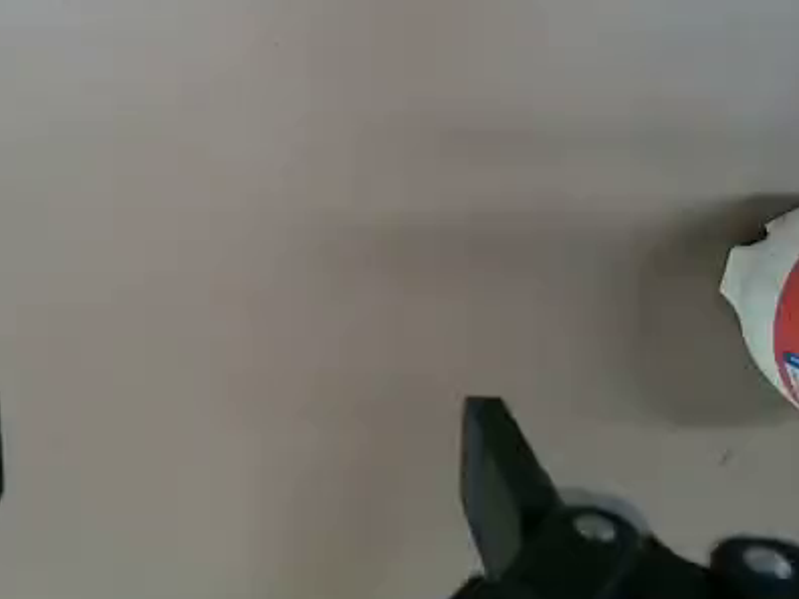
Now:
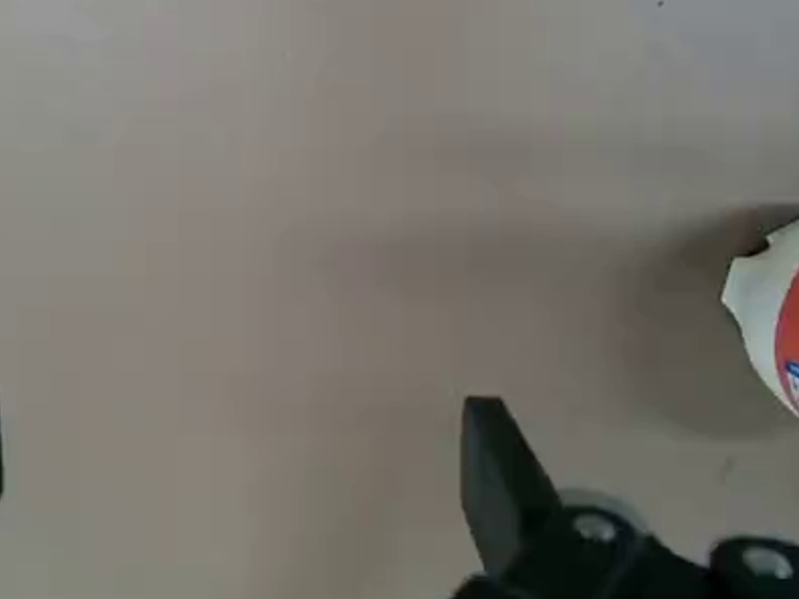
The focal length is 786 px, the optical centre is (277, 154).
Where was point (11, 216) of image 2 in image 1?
[1, 213]
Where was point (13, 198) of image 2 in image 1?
[3, 195]
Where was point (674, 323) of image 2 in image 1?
[672, 314]
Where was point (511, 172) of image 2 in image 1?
[506, 163]
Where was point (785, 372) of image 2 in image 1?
[784, 363]
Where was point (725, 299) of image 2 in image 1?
[723, 289]
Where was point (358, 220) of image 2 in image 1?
[352, 213]
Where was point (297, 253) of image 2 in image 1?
[291, 247]
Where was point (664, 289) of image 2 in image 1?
[662, 279]
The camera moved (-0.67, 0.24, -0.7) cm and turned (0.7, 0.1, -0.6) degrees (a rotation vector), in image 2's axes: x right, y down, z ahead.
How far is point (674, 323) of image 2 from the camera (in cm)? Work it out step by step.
Same point in image 1: (672, 314)
Lens distortion: small
Without the rotation = (672, 314) rotated by (-0.7, -0.1, 0.6) degrees = (670, 328)
Disparity in y = 328 - 323 = 5 px, too small to triangulate
Estimated depth ≈ 64.8 cm
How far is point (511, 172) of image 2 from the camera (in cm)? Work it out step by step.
Same point in image 1: (506, 163)
Lens distortion: small
Without the rotation = (506, 163) rotated by (-0.7, -0.1, 0.6) degrees = (504, 175)
Disparity in x = 504 - 511 = -7 px, too small to triangulate
Estimated depth ≈ 63.5 cm
